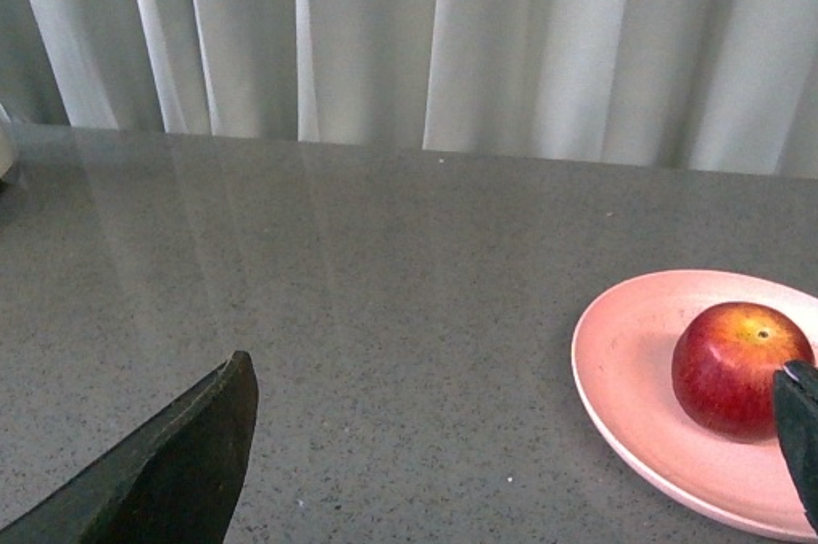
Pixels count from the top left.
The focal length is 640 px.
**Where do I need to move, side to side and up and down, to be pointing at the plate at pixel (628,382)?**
right 11.1 cm; down 22.4 cm

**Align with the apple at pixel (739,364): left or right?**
right

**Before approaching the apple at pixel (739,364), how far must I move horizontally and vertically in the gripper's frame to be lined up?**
right 15.3 cm; down 16.6 cm

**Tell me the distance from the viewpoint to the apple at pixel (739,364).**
35.5 cm

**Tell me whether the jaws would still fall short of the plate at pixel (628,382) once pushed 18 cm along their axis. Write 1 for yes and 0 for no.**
1

